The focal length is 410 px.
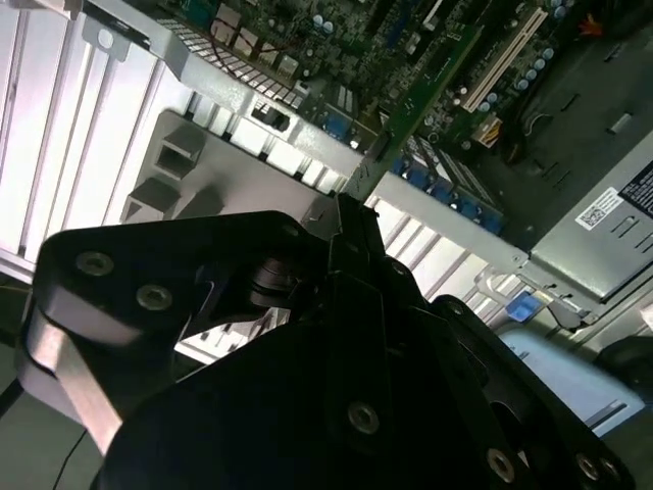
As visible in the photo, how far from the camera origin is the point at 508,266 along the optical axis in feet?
0.81

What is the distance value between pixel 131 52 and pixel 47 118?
0.384 feet

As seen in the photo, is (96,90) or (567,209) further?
(96,90)

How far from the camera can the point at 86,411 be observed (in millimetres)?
71

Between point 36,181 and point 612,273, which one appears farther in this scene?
point 36,181

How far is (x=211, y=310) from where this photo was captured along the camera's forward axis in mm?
102

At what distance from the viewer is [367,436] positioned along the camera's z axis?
63 mm

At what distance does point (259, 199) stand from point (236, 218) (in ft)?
1.03

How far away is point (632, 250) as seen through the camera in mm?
241

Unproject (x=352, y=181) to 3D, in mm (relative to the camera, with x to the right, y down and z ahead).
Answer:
(12, -27, 178)

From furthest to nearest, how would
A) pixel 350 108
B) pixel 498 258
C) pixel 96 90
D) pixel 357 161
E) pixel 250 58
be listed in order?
pixel 96 90, pixel 250 58, pixel 350 108, pixel 498 258, pixel 357 161

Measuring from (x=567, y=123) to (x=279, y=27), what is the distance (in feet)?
0.74

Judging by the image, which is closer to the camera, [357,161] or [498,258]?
[357,161]

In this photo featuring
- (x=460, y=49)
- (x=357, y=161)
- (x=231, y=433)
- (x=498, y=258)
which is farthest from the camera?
(x=498, y=258)

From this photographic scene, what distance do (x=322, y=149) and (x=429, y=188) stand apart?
0.08 metres

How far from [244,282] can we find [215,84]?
0.14 metres

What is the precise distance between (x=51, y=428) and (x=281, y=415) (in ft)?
6.14

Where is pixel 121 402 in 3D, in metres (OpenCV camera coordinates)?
(-0.033, 0.026, 0.066)

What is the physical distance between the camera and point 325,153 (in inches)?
8.69

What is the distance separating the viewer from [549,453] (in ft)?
0.29

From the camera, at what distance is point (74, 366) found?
0.07 metres

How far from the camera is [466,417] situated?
73 millimetres

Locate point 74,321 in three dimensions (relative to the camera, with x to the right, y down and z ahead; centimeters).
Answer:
(-4.4, 1.4, 7.0)
